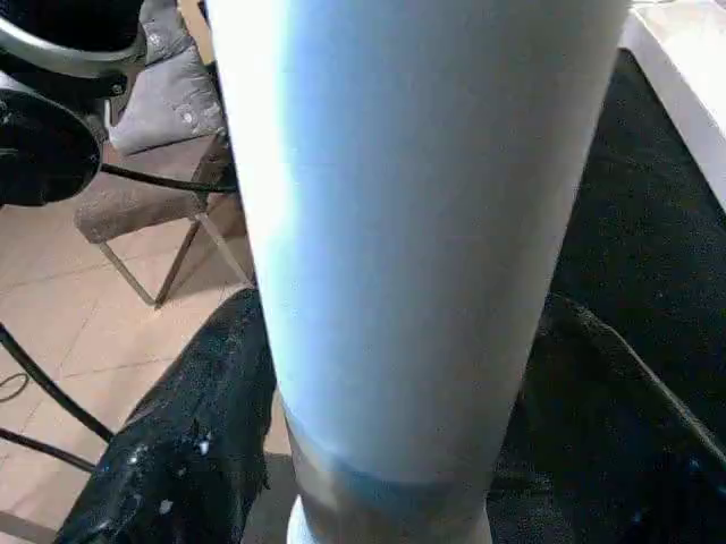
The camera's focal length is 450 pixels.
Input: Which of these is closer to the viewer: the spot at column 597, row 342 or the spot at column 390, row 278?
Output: the spot at column 390, row 278
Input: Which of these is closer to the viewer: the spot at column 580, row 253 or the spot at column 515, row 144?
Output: the spot at column 515, row 144
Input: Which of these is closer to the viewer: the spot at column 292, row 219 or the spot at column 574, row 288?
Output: the spot at column 292, row 219
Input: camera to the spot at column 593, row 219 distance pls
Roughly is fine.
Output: 0.30 m
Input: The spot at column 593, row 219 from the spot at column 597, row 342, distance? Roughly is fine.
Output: 0.25 m
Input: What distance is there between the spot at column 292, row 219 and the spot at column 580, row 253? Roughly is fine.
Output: 0.27 m
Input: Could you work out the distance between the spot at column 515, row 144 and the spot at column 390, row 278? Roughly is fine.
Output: 0.02 m
